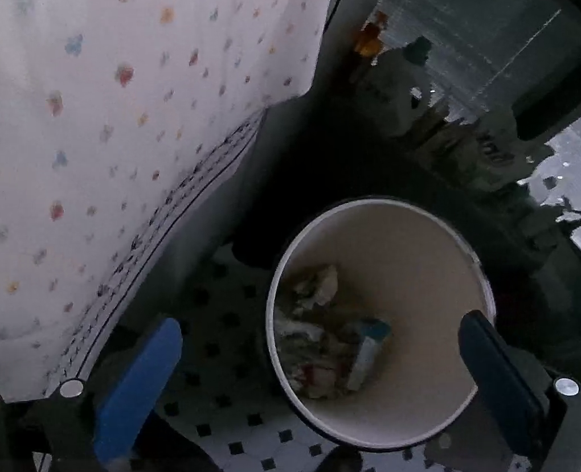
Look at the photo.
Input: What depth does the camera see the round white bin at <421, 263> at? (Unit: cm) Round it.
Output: 39 centimeters.
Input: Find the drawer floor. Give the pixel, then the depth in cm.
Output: Not in this picture.
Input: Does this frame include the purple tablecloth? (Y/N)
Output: N.
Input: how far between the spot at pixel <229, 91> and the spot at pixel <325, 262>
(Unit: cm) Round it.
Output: 32 centimeters.
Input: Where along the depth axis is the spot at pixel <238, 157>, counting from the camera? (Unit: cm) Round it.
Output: 35 centimeters.
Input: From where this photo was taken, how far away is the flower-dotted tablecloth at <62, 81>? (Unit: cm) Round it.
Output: 8 centimeters.
